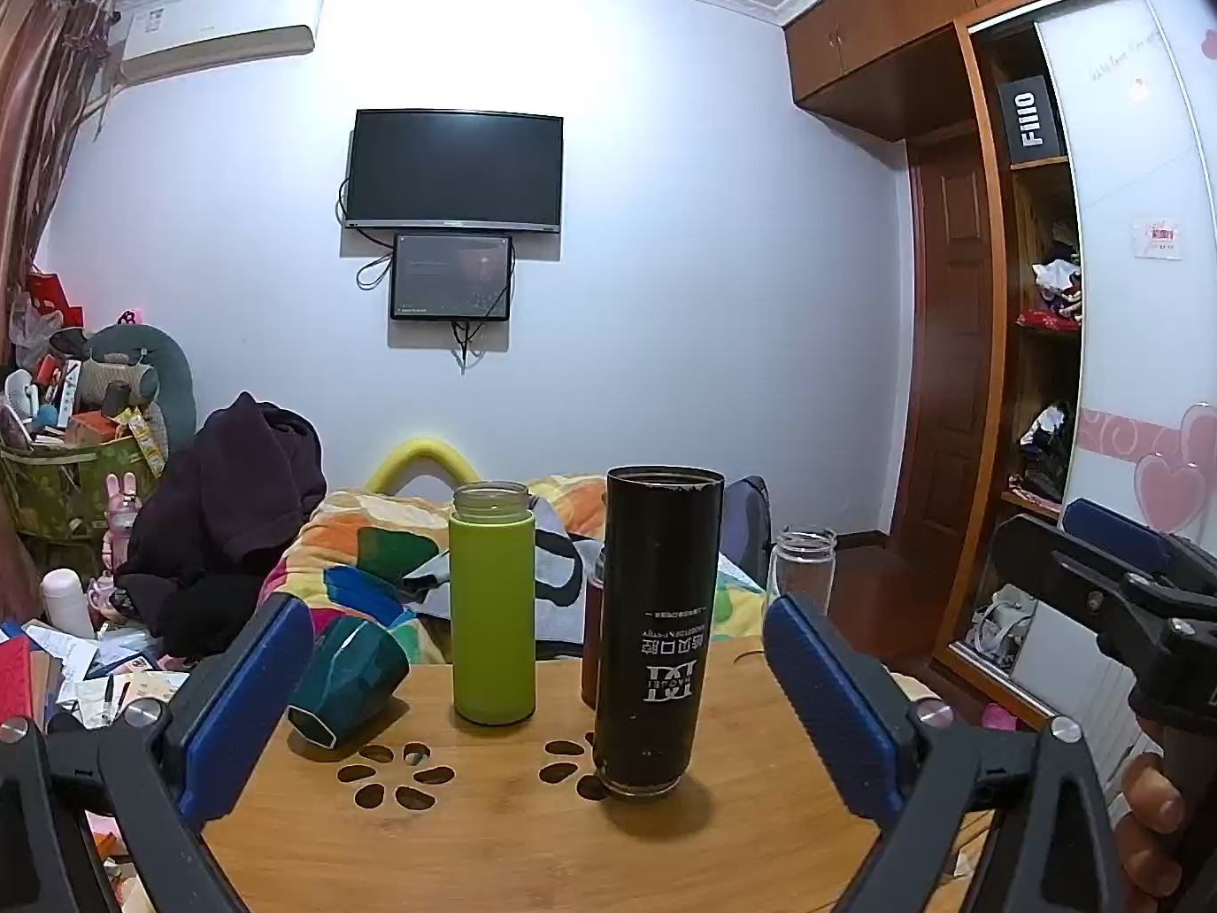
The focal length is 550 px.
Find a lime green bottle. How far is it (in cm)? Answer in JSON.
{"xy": [494, 605], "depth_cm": 36.1}
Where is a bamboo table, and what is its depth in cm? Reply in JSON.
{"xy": [505, 871], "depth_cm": 22.5}
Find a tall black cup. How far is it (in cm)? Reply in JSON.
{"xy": [660, 631], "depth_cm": 26.1}
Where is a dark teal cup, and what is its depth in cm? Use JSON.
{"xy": [348, 684], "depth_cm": 33.0}
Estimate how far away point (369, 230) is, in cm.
169.4
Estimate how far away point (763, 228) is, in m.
1.94
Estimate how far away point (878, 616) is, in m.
1.68
